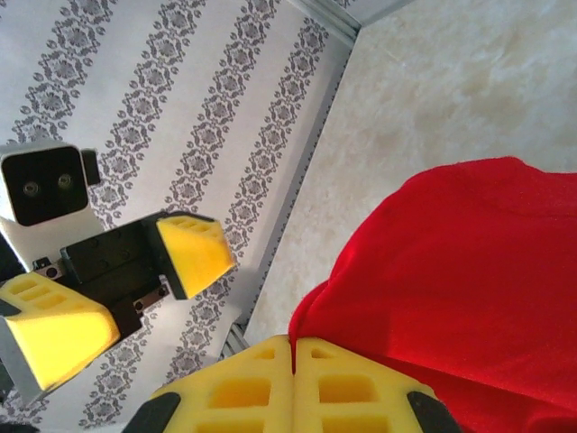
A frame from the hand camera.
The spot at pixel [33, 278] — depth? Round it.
7 inches.
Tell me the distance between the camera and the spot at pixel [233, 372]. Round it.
3 inches.
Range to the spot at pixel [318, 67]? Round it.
32 inches.
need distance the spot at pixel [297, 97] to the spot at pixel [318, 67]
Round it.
4 inches.
